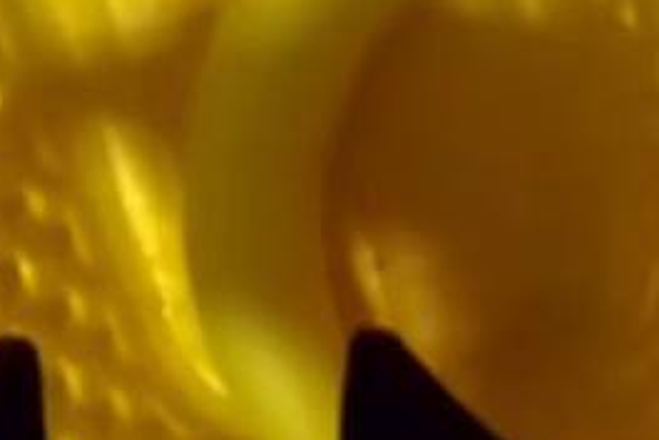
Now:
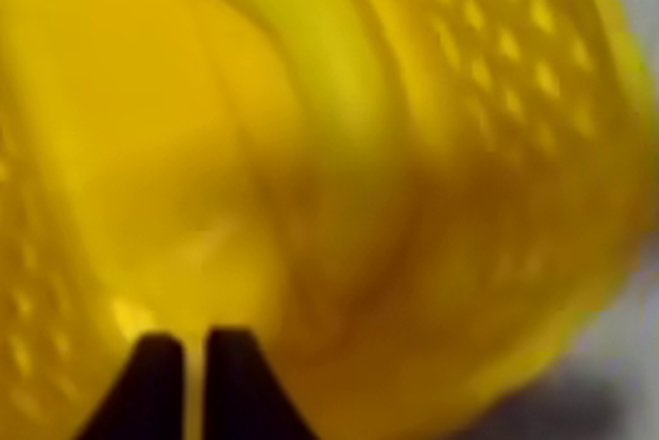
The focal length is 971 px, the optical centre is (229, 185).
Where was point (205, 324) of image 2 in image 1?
[285, 357]
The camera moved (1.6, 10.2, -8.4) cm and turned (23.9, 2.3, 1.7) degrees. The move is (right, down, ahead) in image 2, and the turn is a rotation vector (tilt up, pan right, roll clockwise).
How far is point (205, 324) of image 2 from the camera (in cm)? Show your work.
Same point in image 1: (285, 357)
Lens distortion: small
Without the rotation = (285, 357) rotated by (-23.9, -2.3, -1.7) degrees = (265, 836)
Parallax in y = 836 - 324 = 512 px
Pixels from centre = 836 - 185 = 651 px
Depth = (focal length * move down - pixels from centre * move ahead) / parallax = (971 * 10.2 - 651 * (-8.4)) / 512 = (9904.2 - (-5468.4)) / 512 = 15372.6 / 512 = 30.0 cm
